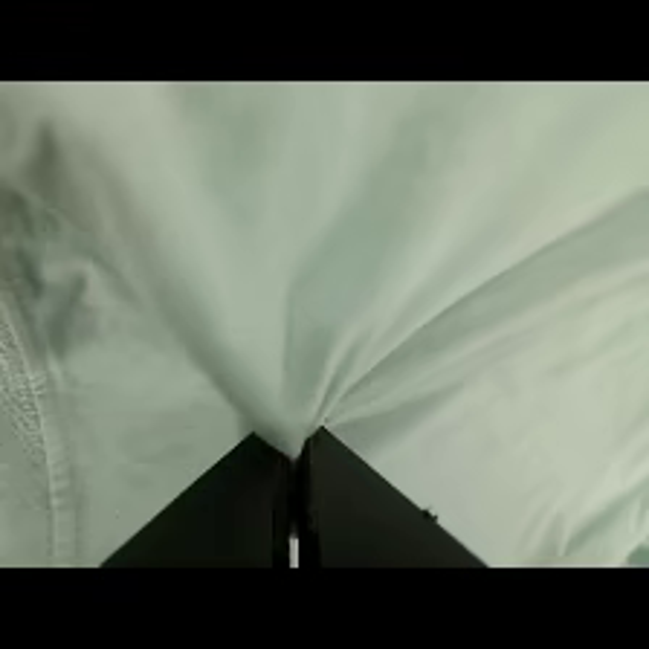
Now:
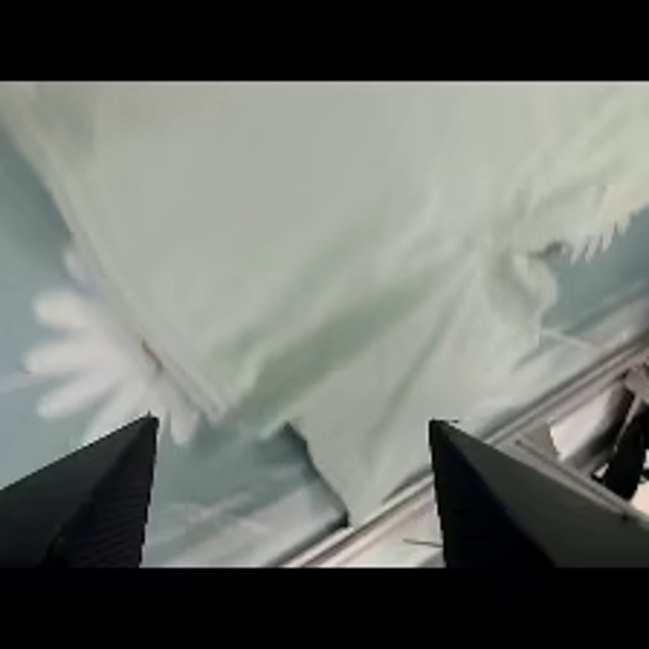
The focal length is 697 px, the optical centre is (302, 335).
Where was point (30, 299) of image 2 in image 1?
out of view
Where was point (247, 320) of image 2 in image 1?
out of view
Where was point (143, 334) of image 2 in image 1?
out of view
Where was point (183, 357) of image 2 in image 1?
out of view
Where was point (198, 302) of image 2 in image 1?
out of view
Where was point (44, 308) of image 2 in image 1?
out of view
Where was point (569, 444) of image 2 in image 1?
out of view
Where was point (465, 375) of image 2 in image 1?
out of view
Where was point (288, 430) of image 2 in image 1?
out of view
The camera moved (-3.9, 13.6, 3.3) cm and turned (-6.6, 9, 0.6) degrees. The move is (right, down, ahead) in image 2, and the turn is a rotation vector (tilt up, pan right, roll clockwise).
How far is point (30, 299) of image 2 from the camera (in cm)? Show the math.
Same point in image 1: out of view, so can't triangulate
Depth by eye ~ 22.2 cm
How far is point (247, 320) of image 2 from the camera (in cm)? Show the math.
Same point in image 1: out of view, so can't triangulate
Depth by eye ~ 29.1 cm
